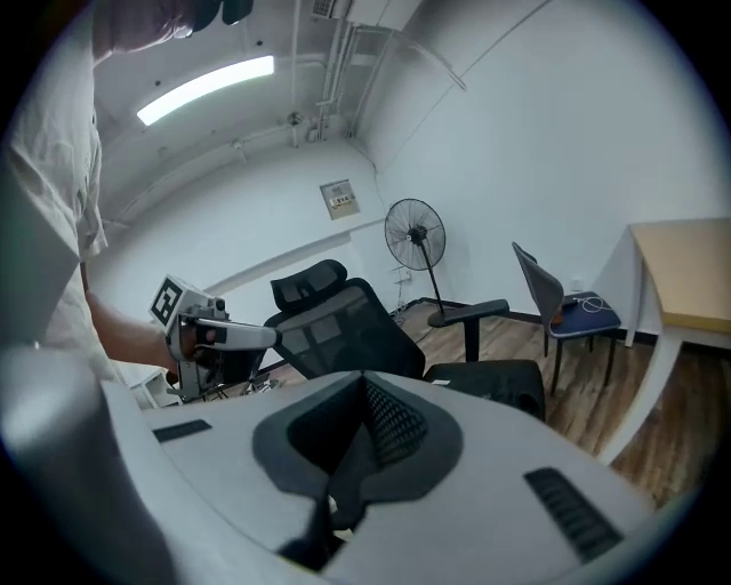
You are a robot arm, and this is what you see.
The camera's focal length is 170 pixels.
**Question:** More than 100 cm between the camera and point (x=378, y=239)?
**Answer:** Yes

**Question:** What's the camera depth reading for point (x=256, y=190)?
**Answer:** Approximately 197 cm

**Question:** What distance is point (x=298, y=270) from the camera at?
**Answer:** Approximately 231 cm

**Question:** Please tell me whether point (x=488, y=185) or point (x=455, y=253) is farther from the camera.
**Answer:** Point (x=455, y=253)

